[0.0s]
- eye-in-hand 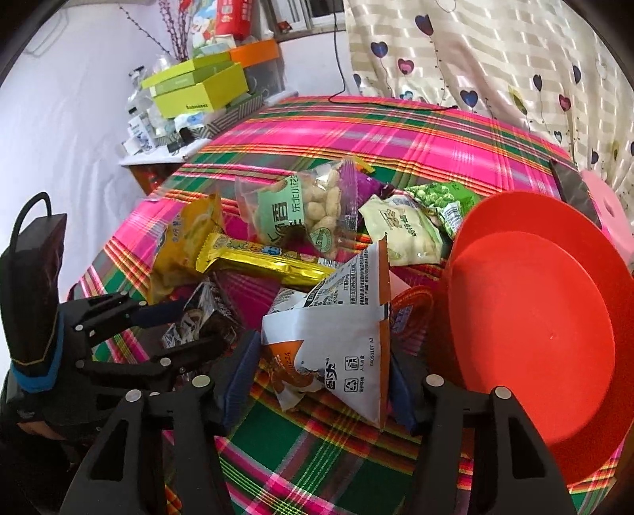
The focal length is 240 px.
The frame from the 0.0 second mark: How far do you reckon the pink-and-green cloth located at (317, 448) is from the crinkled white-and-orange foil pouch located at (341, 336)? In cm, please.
8.2 cm
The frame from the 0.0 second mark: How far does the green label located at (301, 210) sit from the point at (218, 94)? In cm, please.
54.8 cm
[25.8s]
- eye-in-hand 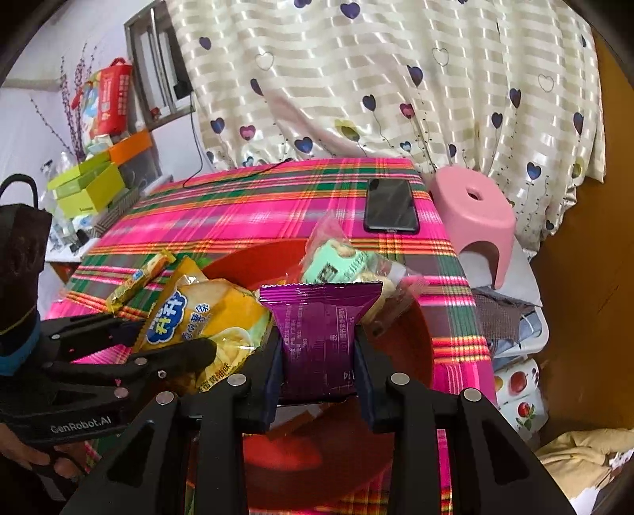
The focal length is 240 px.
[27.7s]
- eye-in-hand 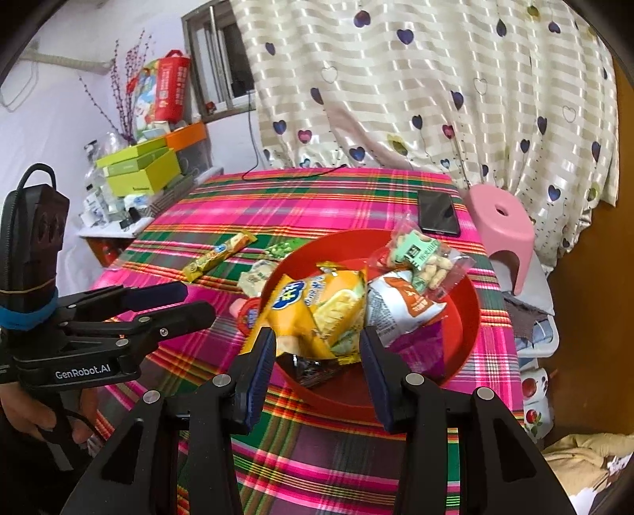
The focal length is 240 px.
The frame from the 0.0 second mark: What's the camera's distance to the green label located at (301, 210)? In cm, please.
16.1 cm
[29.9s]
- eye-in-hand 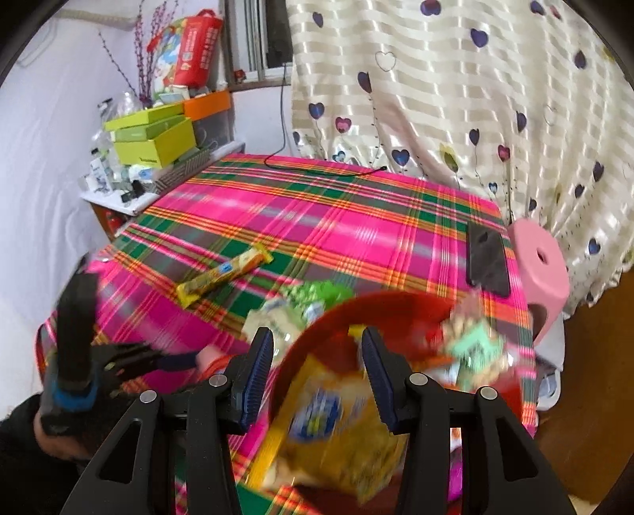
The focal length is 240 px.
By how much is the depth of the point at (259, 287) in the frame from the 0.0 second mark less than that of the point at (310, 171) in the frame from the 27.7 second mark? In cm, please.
44.9 cm
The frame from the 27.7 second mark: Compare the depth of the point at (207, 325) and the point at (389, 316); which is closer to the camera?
the point at (207, 325)
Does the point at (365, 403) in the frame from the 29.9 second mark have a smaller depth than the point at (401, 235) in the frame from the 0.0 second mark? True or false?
true
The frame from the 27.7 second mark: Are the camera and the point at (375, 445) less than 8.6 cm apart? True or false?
false
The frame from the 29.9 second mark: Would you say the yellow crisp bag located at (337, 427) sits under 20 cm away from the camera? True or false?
true
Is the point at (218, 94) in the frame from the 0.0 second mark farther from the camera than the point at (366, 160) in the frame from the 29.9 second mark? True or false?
false
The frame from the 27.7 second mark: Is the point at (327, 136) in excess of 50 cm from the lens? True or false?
true
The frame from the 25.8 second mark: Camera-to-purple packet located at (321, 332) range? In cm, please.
10.6 cm
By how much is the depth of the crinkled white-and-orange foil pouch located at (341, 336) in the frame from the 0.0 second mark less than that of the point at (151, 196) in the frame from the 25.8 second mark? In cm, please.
49.4 cm
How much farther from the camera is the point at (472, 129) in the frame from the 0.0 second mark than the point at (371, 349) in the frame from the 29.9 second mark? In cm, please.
22.6 cm
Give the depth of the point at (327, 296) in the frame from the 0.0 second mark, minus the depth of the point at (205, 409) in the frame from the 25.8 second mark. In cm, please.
5.1 cm
